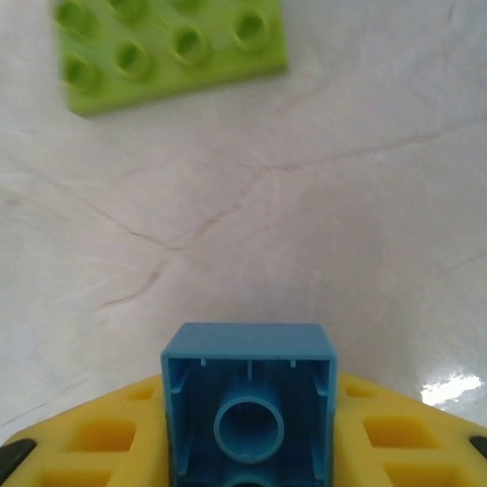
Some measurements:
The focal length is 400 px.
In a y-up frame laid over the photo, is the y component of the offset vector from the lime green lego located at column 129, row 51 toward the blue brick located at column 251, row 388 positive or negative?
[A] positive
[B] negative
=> [B] negative
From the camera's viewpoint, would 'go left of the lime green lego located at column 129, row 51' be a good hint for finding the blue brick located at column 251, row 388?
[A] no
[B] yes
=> [A] no
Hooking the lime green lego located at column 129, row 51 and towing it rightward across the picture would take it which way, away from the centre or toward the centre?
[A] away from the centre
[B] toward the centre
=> [B] toward the centre
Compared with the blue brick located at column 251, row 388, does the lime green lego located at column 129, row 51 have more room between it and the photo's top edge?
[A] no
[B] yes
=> [A] no
